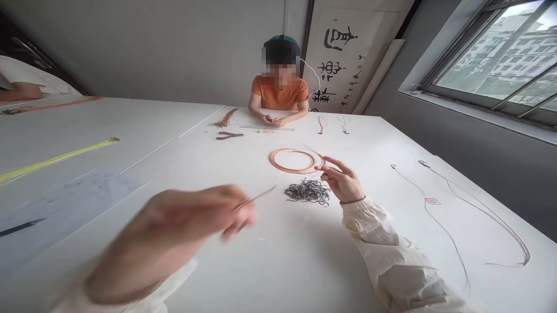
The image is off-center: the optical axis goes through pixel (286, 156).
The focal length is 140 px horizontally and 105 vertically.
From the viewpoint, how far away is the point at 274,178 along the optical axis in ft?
1.55

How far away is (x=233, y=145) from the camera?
621mm

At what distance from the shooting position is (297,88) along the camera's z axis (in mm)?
908

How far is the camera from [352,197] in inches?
11.08

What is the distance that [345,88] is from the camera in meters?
1.61

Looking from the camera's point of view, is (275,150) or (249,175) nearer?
(249,175)

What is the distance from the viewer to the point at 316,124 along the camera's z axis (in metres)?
0.86

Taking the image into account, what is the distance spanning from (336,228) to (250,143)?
20.40 inches

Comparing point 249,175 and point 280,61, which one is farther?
point 280,61

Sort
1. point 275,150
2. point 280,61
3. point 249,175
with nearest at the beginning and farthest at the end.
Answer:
1. point 249,175
2. point 275,150
3. point 280,61

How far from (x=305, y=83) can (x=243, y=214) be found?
1.04 meters

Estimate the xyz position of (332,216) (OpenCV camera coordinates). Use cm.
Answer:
(12.2, 21.3, 36.5)

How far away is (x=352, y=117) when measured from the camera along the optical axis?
1.01 meters

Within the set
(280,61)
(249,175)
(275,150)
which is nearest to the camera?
(249,175)

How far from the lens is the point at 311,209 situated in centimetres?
37.8

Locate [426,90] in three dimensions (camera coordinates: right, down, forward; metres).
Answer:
(1.116, -0.696, 1.097)

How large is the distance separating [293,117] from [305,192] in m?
0.64

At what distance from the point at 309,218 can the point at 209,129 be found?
71.6 cm

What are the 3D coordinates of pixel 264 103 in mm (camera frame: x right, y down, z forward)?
(-171, -518, 1018)

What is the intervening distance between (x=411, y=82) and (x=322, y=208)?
1.51m

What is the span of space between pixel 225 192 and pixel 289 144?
0.53 m

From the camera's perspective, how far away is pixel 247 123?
2.636 ft
